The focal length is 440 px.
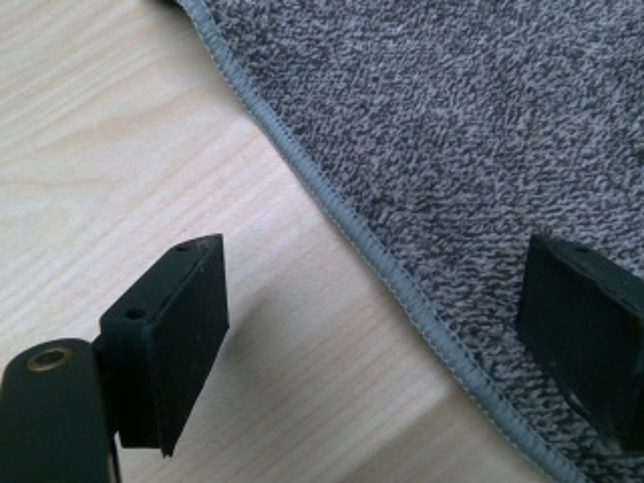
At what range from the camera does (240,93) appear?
0.441ft

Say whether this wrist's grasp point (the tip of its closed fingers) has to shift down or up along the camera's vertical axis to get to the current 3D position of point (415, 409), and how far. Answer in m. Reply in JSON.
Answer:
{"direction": "down", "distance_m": 0.031}

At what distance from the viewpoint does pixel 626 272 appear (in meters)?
0.07

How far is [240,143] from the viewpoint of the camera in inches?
5.11

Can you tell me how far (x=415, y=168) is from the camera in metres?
0.12

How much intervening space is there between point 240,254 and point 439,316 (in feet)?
0.18

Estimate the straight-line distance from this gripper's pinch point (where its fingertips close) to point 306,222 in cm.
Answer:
2.2

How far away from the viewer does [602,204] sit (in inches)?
3.90

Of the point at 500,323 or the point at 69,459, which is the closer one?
the point at 69,459

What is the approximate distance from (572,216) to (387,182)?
0.05m

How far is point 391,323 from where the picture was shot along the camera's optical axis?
10.7cm

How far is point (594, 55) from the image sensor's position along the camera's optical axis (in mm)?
129

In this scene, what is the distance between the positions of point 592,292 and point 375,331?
50mm

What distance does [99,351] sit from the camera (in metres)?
0.07

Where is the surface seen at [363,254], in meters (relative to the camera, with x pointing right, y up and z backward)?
(0.011, -0.003, -0.114)

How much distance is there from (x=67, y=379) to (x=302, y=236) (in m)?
0.07

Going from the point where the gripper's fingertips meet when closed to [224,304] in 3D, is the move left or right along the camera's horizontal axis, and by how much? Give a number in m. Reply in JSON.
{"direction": "left", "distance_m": 0.035}

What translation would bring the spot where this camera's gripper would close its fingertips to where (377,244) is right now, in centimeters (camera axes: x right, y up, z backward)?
(0.1, 0.7, -0.1)

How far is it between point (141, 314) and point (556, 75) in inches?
5.15

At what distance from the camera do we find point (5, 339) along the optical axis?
0.12 meters

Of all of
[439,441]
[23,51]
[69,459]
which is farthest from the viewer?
[23,51]

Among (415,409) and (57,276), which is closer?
(415,409)

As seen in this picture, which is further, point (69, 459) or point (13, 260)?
point (13, 260)

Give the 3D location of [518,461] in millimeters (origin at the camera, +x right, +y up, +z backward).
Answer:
(43, -49, -95)

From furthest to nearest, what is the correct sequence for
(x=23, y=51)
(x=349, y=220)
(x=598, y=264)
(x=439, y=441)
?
1. (x=23, y=51)
2. (x=349, y=220)
3. (x=439, y=441)
4. (x=598, y=264)

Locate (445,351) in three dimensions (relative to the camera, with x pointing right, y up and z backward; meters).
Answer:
(0.030, -0.026, -0.103)
